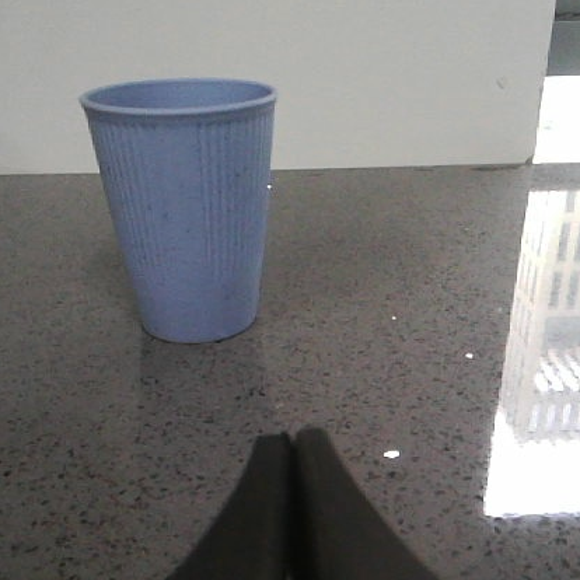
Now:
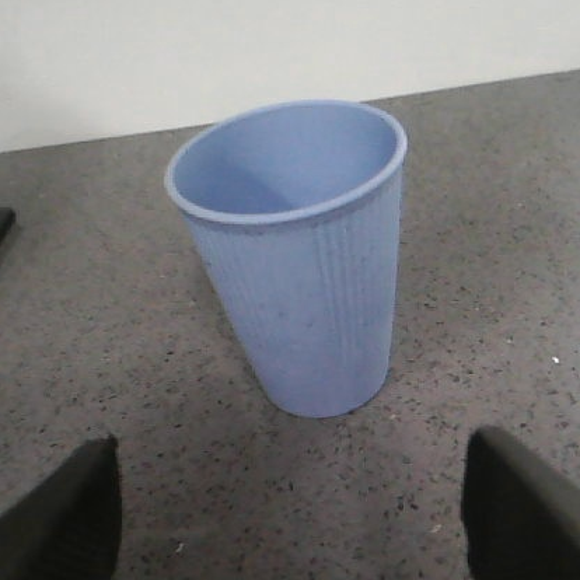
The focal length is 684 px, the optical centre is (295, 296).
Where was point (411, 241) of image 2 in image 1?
[288, 249]
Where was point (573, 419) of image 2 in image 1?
[402, 349]
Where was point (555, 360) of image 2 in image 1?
[393, 318]
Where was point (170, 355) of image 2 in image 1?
[59, 303]
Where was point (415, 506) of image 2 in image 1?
[263, 394]
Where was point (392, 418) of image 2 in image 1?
[254, 345]
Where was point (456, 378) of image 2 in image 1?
[311, 325]
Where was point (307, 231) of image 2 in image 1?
[193, 129]
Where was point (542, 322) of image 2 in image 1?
[387, 297]
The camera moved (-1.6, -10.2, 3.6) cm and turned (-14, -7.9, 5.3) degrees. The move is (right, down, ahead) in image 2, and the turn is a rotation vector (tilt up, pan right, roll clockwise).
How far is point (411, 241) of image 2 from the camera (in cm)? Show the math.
Match in image 1: (288, 249)
Lens distortion: small
Corrected for the turn = (288, 249) rotated by (14, 7.9, -5.3) degrees = (372, 70)
Parallax in y = 70 - 241 = -171 px
Pixels from centre = 70 - 296 = -226 px
Depth = (focal length × move down - pixels from centre × move ahead) / parallax = (684 × (-10.2) - (-226) × 3.6) / (-171) = (-6976.8 - (-813.6)) / (-171) = -6163.2 / (-171) = 36.0 cm
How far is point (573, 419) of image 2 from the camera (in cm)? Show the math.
Match in image 1: (402, 349)
Lens distortion: small
Corrected for the turn = (402, 349) rotated by (14, 7.9, -5.3) degrees = (501, 164)
Parallax in y = 164 - 419 = -255 px
Pixels from centre = 164 - 296 = -132 px
Depth = (focal length × move down - pixels from centre × move ahead) / parallax = (684 × (-10.2) - (-132) × 3.6) / (-255) = (-6976.8 - (-475.2)) / (-255) = -6501.6 / (-255) = 25.5 cm
